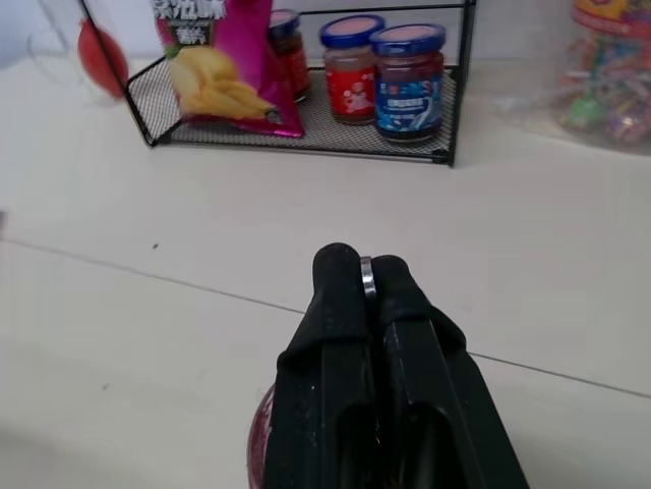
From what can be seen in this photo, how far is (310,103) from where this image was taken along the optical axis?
0.426 meters

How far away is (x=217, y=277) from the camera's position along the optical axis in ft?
0.862

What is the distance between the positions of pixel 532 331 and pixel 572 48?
0.775 ft

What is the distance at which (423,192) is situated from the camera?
0.301 meters

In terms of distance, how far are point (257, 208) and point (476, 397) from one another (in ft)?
0.872

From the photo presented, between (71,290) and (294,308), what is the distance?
6.22 inches

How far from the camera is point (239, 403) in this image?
0.196 m

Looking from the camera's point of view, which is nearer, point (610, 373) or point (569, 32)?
point (610, 373)

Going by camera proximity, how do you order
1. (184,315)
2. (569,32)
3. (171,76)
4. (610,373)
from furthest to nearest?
(171,76) > (569,32) > (184,315) > (610,373)

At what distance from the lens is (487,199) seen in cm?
28.7

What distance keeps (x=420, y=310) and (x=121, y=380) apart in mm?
199

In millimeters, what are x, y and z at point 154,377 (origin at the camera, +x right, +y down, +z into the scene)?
(-89, 71, 213)

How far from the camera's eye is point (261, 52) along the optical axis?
0.331 m

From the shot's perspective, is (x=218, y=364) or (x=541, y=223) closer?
(x=218, y=364)

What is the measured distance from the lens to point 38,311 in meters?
0.261

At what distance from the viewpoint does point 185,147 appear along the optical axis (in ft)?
1.320

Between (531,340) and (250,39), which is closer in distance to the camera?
(531,340)

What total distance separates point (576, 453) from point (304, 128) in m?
0.325

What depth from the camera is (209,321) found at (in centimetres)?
23.7

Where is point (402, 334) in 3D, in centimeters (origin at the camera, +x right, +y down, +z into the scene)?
(1.4, 1.5, 6.7)

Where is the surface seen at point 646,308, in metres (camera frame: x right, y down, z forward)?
(0.170, 0.033, 0.206)

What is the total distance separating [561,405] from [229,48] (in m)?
0.327

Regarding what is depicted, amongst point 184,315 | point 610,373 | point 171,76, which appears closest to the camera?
point 610,373
